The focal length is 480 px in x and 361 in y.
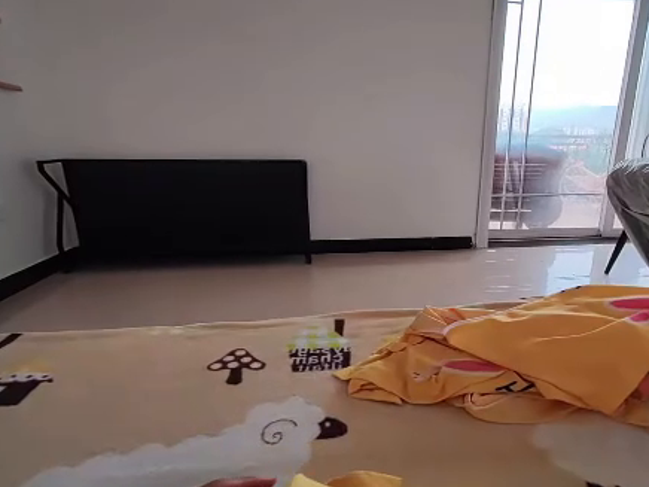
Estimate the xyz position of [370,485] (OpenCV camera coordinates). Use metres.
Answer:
(0.042, 0.289, 0.429)

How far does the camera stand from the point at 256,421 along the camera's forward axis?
0.631 metres

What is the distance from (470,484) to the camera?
479mm

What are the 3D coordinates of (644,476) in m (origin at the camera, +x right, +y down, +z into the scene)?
(0.338, 0.328, 0.463)

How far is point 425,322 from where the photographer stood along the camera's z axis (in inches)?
30.77

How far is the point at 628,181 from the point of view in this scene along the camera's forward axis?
1467mm

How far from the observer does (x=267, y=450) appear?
1.889ft

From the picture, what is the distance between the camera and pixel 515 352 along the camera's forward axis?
0.635m

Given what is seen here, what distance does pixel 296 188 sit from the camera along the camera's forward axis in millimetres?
2398

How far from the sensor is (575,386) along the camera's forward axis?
569mm

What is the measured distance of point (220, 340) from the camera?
2.941ft
